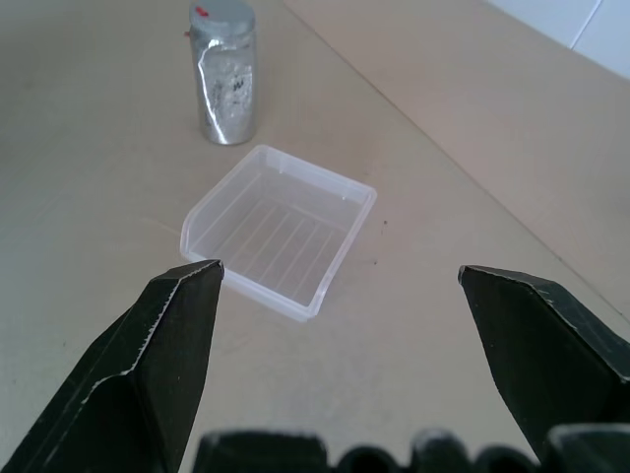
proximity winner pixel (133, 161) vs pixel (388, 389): Pixel (388, 389).
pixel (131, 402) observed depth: 0.060 m.
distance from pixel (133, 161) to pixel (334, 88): 0.240 m.
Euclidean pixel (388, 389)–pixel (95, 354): 0.210 m.
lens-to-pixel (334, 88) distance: 0.454 m.
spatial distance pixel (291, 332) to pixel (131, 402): 0.202 m.
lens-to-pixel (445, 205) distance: 0.354 m.
